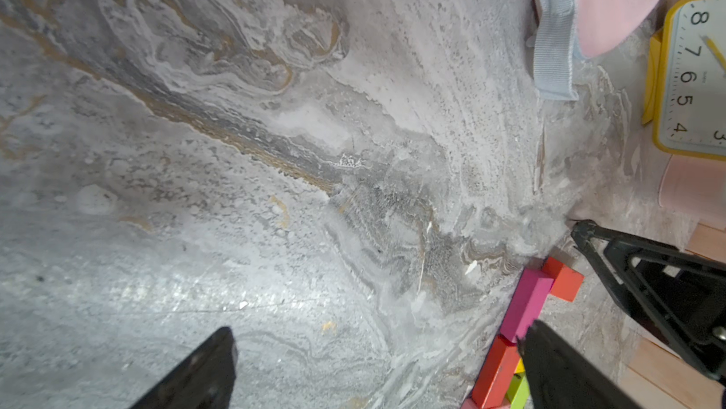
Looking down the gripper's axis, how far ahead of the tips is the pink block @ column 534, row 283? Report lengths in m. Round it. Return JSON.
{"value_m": 0.12}
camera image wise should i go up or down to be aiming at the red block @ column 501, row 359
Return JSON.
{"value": "down"}
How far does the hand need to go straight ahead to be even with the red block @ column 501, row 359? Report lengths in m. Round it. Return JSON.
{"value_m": 0.10}
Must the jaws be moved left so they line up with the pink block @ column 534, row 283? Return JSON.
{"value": false}
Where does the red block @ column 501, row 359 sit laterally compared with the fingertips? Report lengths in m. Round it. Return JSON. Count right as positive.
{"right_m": 0.11}
